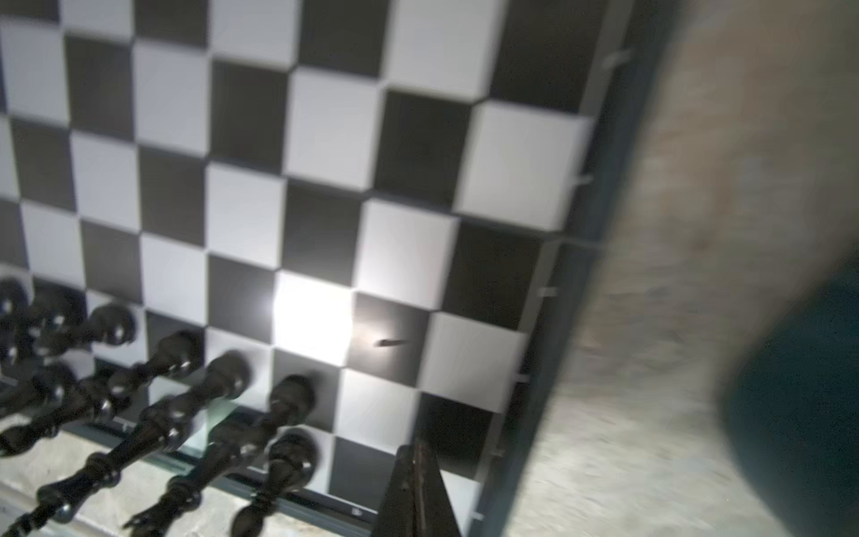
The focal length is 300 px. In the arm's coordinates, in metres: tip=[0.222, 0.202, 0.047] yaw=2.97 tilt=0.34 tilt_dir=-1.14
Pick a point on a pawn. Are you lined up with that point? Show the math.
Pawn: pixel (108, 327)
Where the gripper would land: (417, 435)
Gap right in the picture: about -0.116 m
Gap up in the picture: about 0.034 m
Picture right, in the arm's axes = (cos(yaw), sin(yaw)) = (cos(2.97), sin(2.97)) = (-0.985, 0.171)
Picture up, in the arm's axes = (-sin(yaw), cos(yaw)) = (-0.171, -0.985)
Move = gap right * picture right + gap up * picture up = -0.116 * (-0.985, 0.171) + 0.034 * (-0.171, -0.985) = (0.108, -0.053) m
New position = tip + move = (0.222, 0.202) + (0.108, -0.053) = (0.330, 0.149) m
Length of the move = sqrt(0.108^2 + (-0.053)^2) = 0.120 m
Lined up (within 0.02 m)? 0.120 >= 0.02, so no
